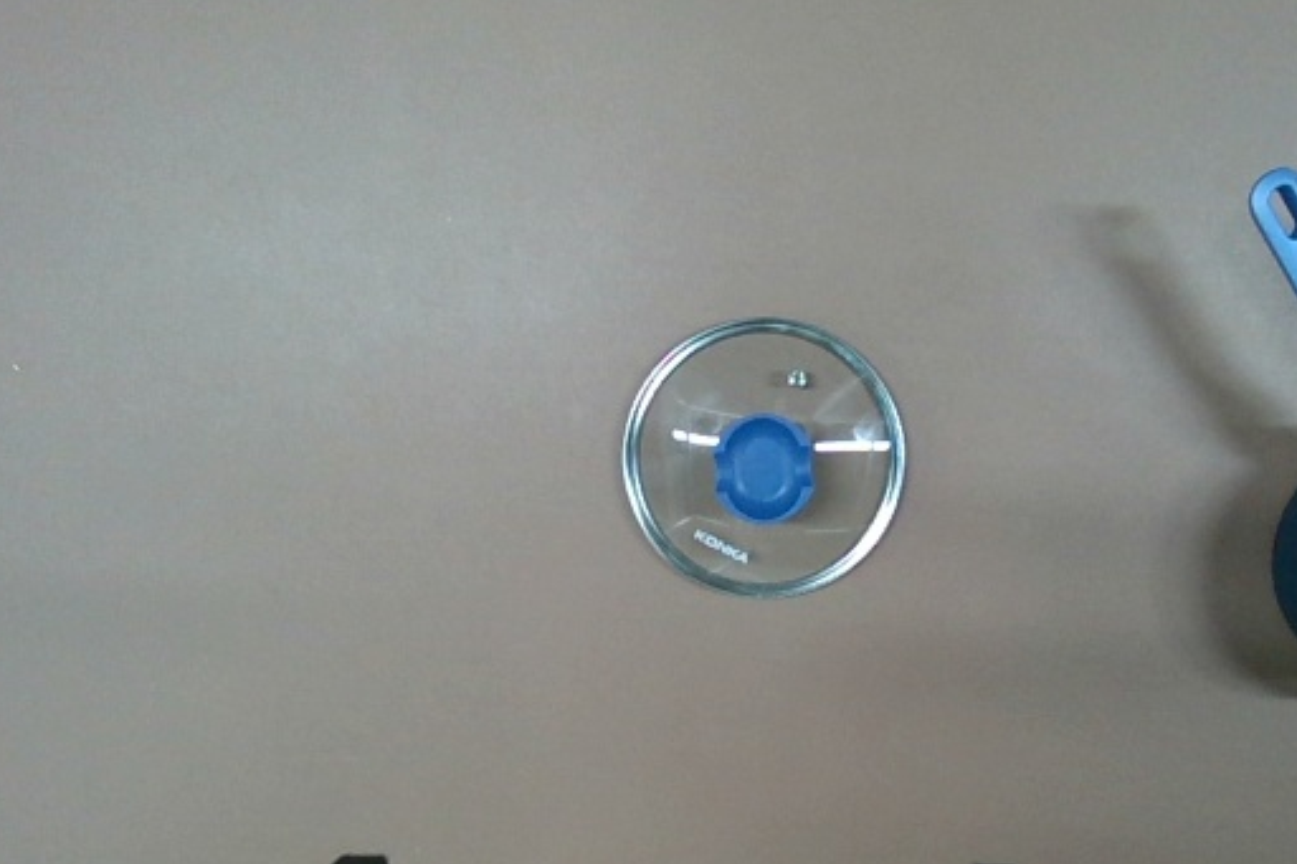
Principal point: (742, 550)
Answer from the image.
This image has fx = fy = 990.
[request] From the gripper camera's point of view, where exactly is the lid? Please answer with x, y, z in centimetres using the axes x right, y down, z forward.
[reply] 1.2, -5.4, 55.0
